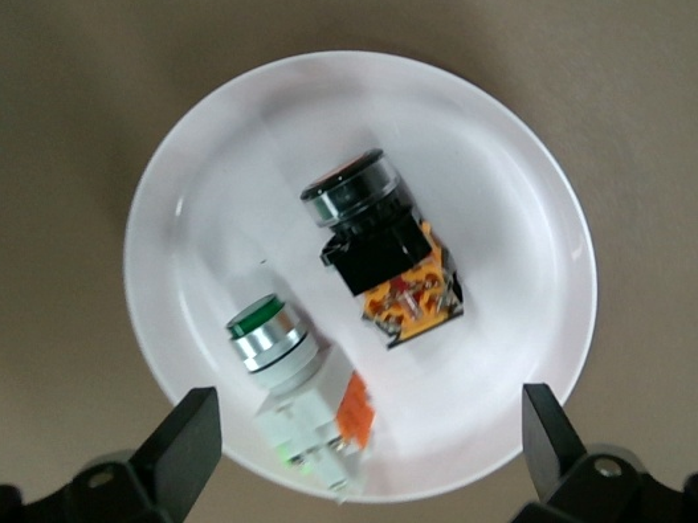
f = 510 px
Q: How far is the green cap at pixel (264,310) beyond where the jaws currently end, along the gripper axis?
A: 36mm forward.
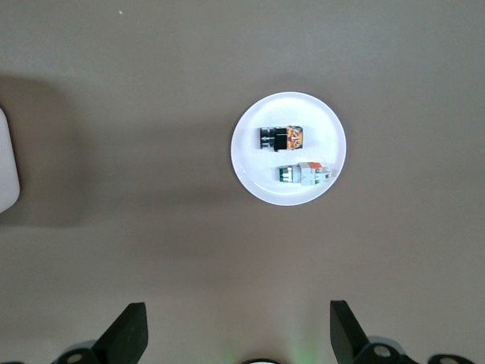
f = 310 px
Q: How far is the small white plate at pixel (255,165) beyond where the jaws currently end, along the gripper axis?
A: 368mm forward.
